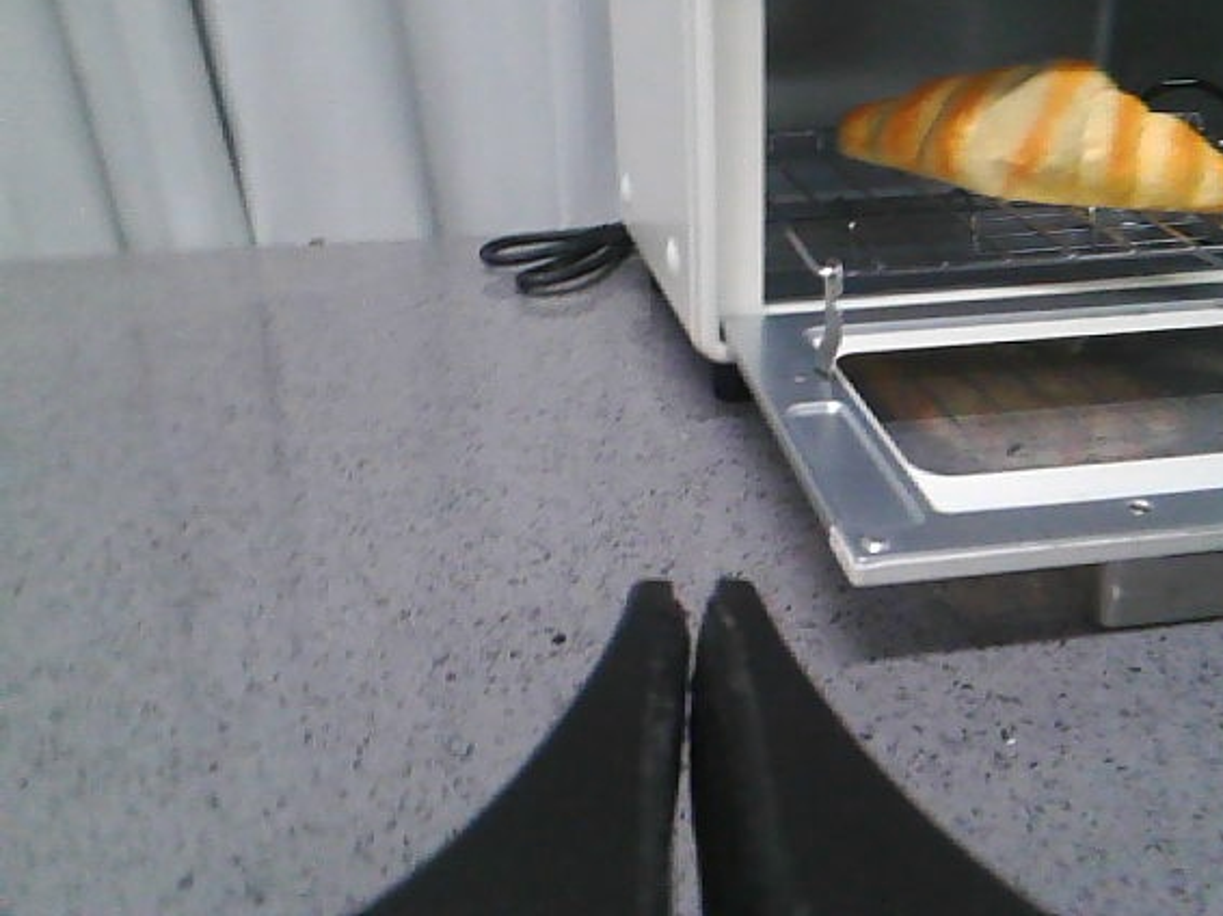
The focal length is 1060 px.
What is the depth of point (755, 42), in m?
0.36
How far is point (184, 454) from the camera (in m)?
0.40
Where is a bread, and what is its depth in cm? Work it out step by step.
Location: (1049, 132)
Endpoints: (846, 117), (1206, 141)
Apparent span = √((1206 - 846)² + (141 - 117)²) = 361 px
Physical span ≈ 13.9 cm
Depth = focal length × physical span / apparent span = 1060 × 13.9 / 361 = 40.8 cm
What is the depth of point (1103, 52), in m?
0.60
